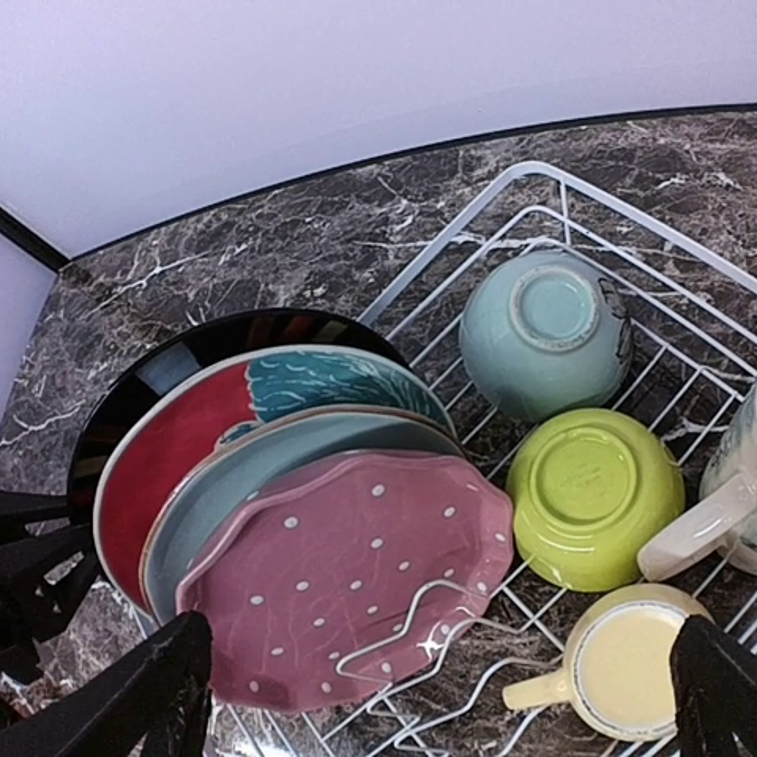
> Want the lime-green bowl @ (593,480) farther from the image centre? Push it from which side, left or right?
Left
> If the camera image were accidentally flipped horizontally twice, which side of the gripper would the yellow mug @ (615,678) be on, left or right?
Right
